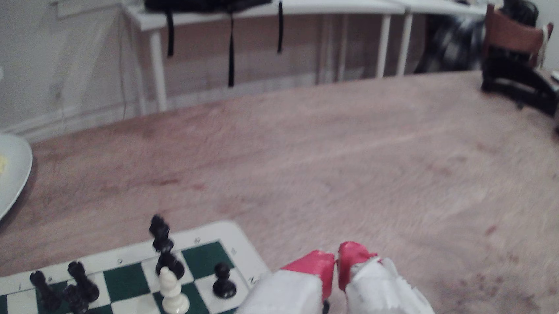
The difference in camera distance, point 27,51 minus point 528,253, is one hundred thirty-three centimetres.
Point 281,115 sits fifty-four centimetres from the camera.
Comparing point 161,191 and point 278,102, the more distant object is point 278,102.
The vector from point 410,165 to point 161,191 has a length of twenty-seven centimetres.
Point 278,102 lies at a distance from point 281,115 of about four centimetres.
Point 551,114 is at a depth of sixty-four centimetres.
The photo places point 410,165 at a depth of forty-five centimetres.
